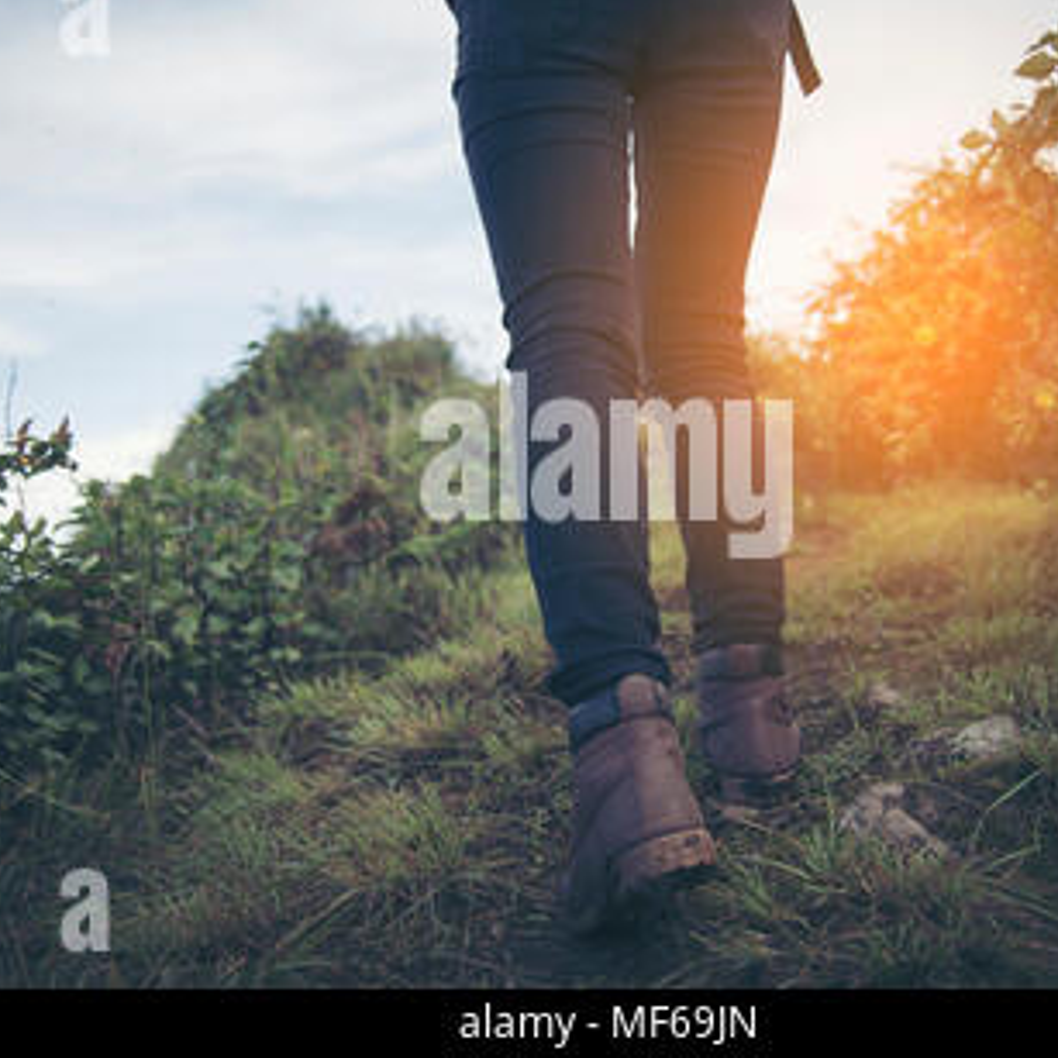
The real-world distance between the rock seen at (x=890, y=821) and the hiking boot seen at (x=628, y=811) is approximately 0.264 m.
The hiking boot seen at (x=628, y=811) lies at roughly 0.798 m from the camera.
A string stretched from the spot at pixel (x=522, y=342) to the spot at pixel (x=728, y=105) would measure 0.275 m.
In this image, the depth of the rock seen at (x=890, y=821) is roughly 0.930 m.
The camera sees the spot at pixel (x=728, y=105) at a depth of 0.930 m.
The distance from the camera to the spot at pixel (x=522, y=342) is 0.877 m.
From the viewpoint of this photo, the spot at pixel (x=597, y=332) is 0.860 m away.
